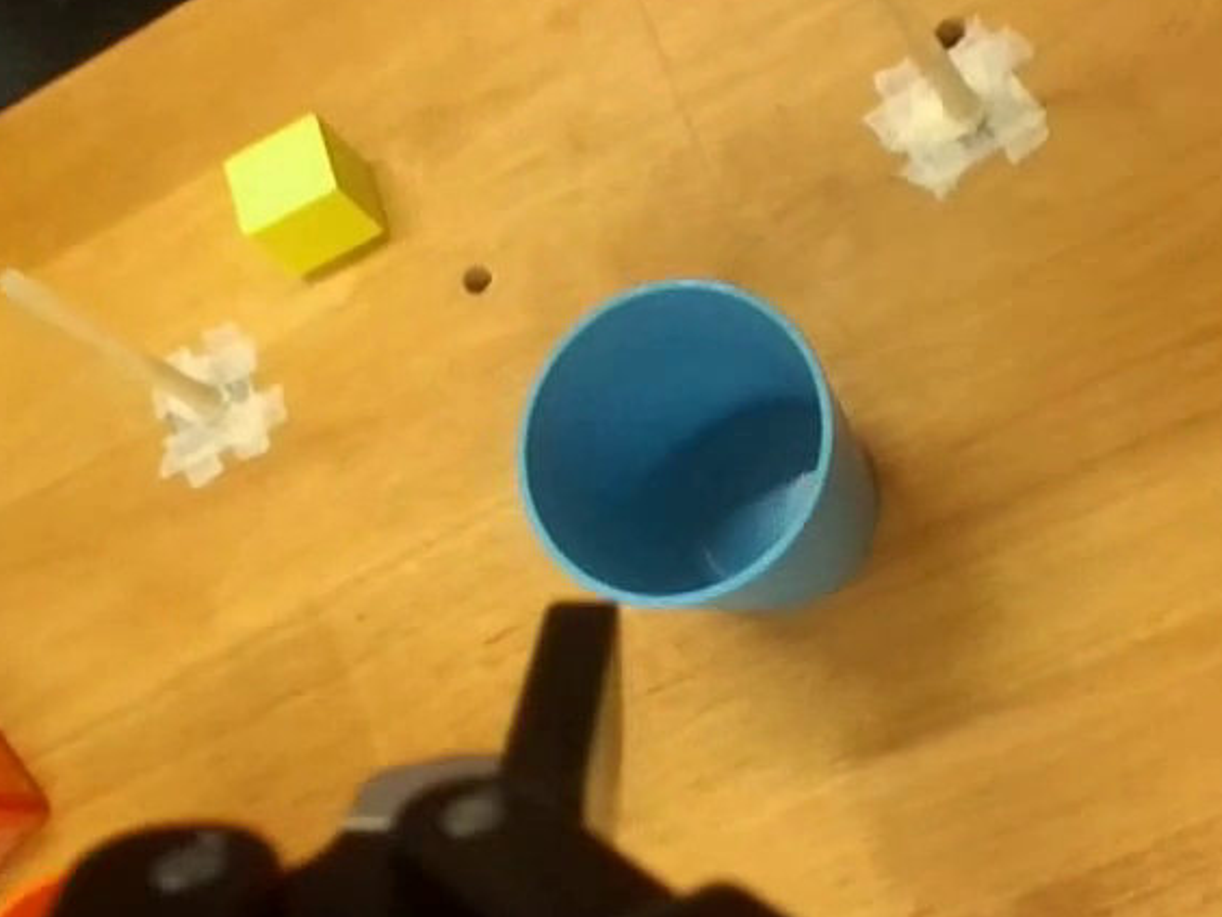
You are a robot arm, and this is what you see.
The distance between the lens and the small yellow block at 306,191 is 48.1 cm.
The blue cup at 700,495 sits 44.1 cm from the camera.
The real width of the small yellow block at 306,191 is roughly 4.2 cm.
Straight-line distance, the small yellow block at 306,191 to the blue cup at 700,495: 15.6 cm.
